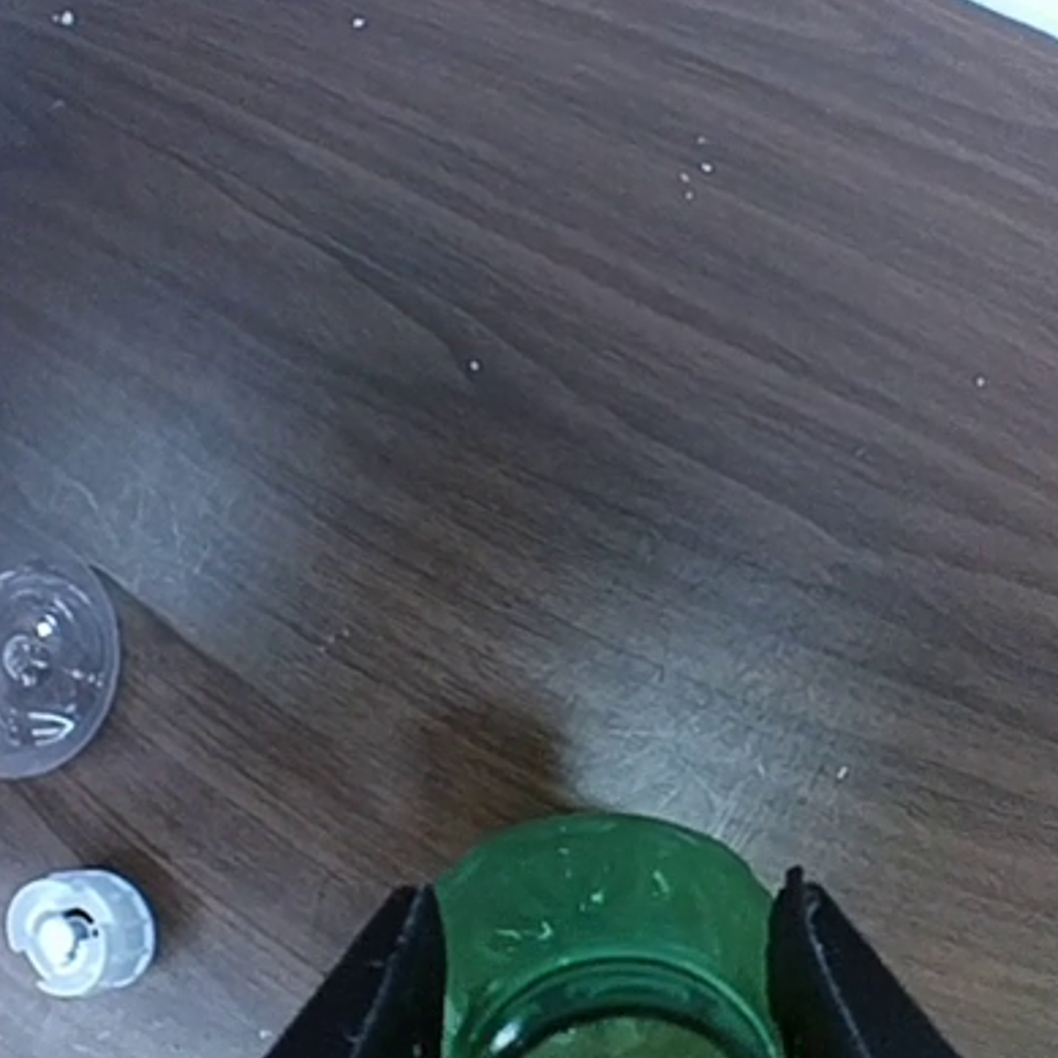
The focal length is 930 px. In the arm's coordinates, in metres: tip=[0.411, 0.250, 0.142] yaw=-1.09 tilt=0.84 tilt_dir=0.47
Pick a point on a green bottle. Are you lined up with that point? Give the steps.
Green bottle: pixel (605, 934)
Spot straight below the gripper: (603, 926)
Gap right in the image ≈ 0.000 m
Gap up in the image ≈ -0.001 m
Image right, in the arm's axes = (cos(yaw), sin(yaw)) = (cos(-1.09), sin(-1.09)) = (0.462, -0.887)
Image up, in the arm's axes = (-sin(yaw), cos(yaw)) = (0.887, 0.462)
Move = gap right × image right + gap up × image up = 0.000 × (0.462, -0.887) + (-0.001) × (0.887, 0.462) = (-0.001, 0.000) m
New position = tip + move = (0.411, 0.250) + (-0.001, 0.000) = (0.410, 0.250) m
Distance to move = √((-0.001)² + 0.000²) = 0.001 m
Lined up (within 0.02 m)? 0.001 < 0.02, so yes
